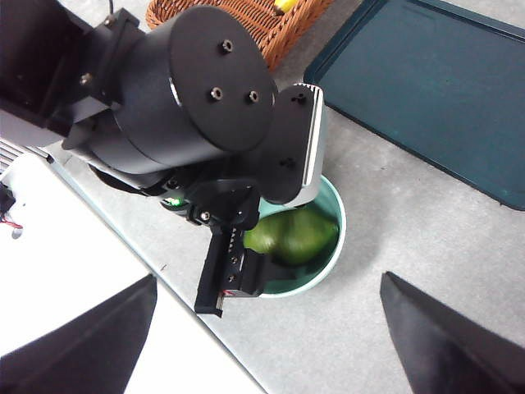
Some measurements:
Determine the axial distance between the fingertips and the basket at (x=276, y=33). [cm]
30.8
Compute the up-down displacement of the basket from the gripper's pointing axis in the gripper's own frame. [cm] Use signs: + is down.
-9.0
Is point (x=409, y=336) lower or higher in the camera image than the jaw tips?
lower
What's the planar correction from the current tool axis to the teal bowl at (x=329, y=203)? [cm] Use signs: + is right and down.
[+5.2, +5.0]
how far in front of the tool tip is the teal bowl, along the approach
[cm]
19.4
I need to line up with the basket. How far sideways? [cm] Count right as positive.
+0.7
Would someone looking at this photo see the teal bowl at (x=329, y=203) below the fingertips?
no
